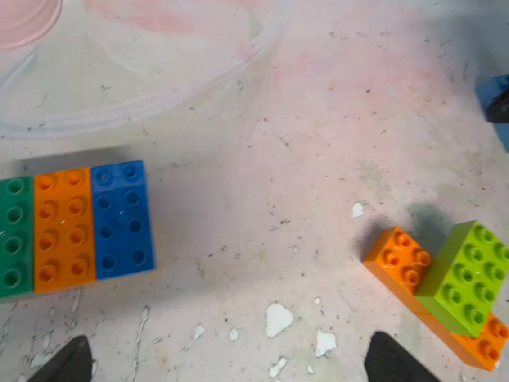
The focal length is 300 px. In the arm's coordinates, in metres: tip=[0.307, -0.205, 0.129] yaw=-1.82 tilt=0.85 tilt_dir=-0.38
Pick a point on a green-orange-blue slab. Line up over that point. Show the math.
Green-orange-blue slab: pixel (61, 233)
Going straight down, the gripper lands at: (204, 314)
Error right in the picture ≈ -0.085 m
Error up in the picture ≈ 0.043 m
Picture right, in the arm's axes = (cos(yaw), sin(yaw)) = (cos(-1.82), sin(-1.82)) = (-0.247, -0.969)
Picture up, in the arm's axes = (-sin(yaw), cos(yaw)) = (0.969, -0.247)
Move = error right × picture right + error up × picture up = -0.085 × (-0.247, -0.969) + 0.043 × (0.969, -0.247) = (0.063, 0.072) m
New position = tip + move = (0.307, -0.205) + (0.063, 0.072) = (0.370, -0.133) m
Distance to move = √(0.063² + 0.072²) = 0.096 m
Lined up before moving (within 0.02 m)? 0.096 ≥ 0.02, so no
